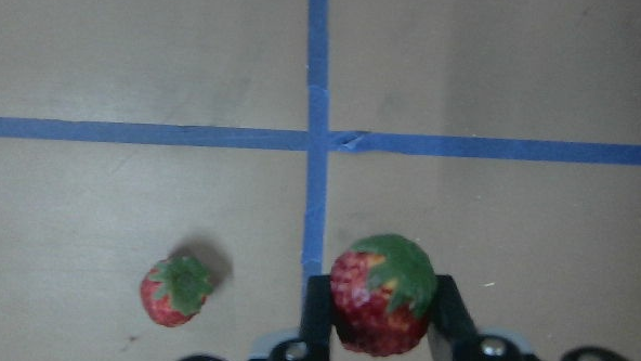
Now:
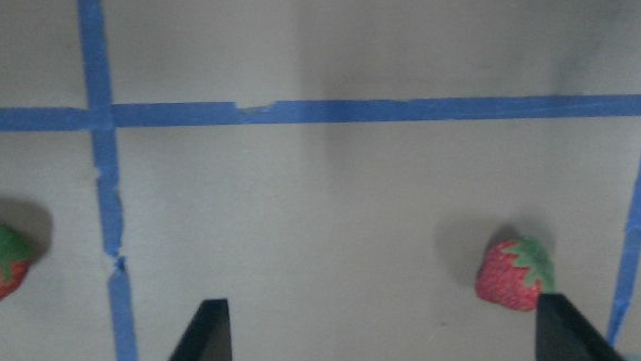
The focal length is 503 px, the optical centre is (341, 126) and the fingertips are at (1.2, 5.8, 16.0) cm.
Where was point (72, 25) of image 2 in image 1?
out of view
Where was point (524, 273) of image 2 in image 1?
[155, 287]
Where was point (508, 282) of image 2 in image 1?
[144, 294]
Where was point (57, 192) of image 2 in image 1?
out of view
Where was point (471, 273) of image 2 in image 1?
[139, 286]
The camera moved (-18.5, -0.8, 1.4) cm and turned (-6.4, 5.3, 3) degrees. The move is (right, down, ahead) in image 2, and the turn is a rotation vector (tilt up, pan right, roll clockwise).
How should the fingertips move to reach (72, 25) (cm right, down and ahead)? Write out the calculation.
Match in image 1: out of view, so can't triangulate
Estimated depth ≈ 19.5 cm
Right of the camera = (x - centre x) * depth / focal length = (72 - 341) * 19.5 / 503 = -10.4 cm
Down from the camera = (y - centre y) * depth / focal length = (25 - 126) * 19.5 / 503 = -3.9 cm
Offset = (right, down, depth) - fingertips = (-10.4, -3.9, 19.5) - (1.2, 5.8, 16.0) = (-11.6, -9.7, 3.5) cm
Between the fingers? no
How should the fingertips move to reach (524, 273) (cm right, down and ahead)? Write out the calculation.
Match in image 1: (155, 287)
Lens distortion: small
Without the rotation = (155, 287) rotated by (6.4, -5.3, -3) degrees = (114, 243)
Parallax in x = 114 - 524 = -410 px
Pixels from centre = 114 - 341 = -227 px
Depth = (focal length * move right - pixels from centre * move ahead) / parallax = (503 * (-18.5) - (-227) * 1.4) / (-410) = (-9305.5 - (-317.8)) / (-410) = -8987.7 / (-410) = 21.9 cm
Right of the camera = (x - centre x) * depth / focal length = (524 - 341) * 21.9 / 503 = 8.0 cm
Down from the camera = (y - centre y) * depth / focal length = (273 - 126) * 21.9 / 503 = 6.4 cm
Offset = (right, down, depth) - fingertips = (8.0, 6.4, 21.9) - (1.2, 5.8, 16.0) = (6.8, 0.6, 5.9) cm
Between the fingers? no
